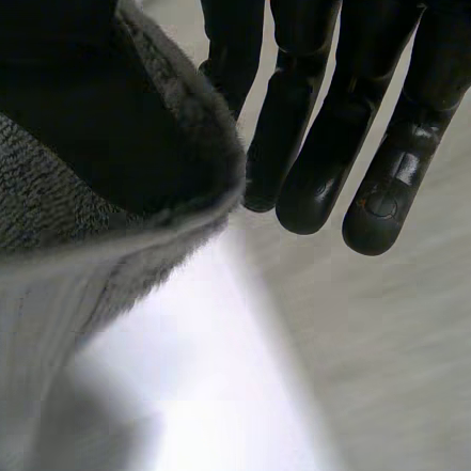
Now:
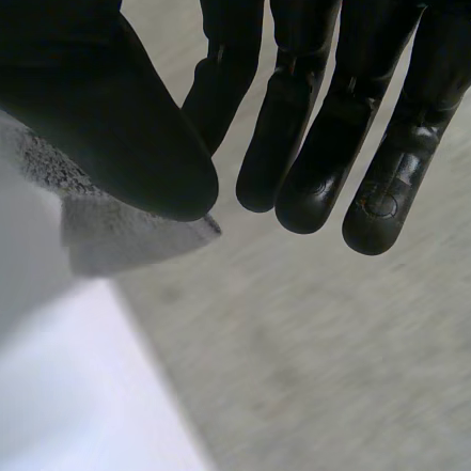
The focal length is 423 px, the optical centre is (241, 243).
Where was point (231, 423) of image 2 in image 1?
out of view
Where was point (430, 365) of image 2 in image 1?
out of view
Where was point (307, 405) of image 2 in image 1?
out of view
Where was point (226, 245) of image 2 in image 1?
[428, 322]
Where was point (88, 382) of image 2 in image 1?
[281, 466]
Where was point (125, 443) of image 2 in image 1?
out of view
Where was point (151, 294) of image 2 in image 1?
[339, 366]
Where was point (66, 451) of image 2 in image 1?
out of view
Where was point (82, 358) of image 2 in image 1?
[276, 437]
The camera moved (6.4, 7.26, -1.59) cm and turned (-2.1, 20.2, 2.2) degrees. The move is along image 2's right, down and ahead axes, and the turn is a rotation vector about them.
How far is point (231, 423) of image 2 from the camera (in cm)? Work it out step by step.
In image 1: out of view, so can't triangulate
Estimated depth: about 59.2 cm
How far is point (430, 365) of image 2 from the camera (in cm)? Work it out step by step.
In image 1: out of view, so can't triangulate
Estimated depth: about 56.3 cm
